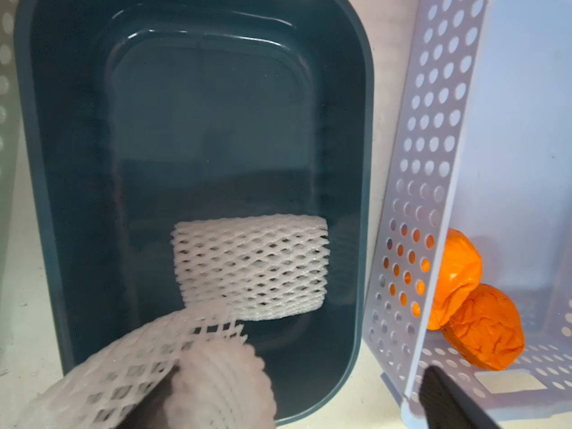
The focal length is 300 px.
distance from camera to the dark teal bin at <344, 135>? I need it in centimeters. 19.3 centimeters
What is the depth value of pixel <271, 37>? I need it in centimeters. 20.1 centimeters
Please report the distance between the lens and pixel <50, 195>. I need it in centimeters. 14.1 centimeters
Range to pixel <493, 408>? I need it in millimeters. 215 millimeters
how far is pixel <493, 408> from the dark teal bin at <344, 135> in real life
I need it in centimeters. 21.7 centimeters
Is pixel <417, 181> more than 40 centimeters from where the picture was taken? no
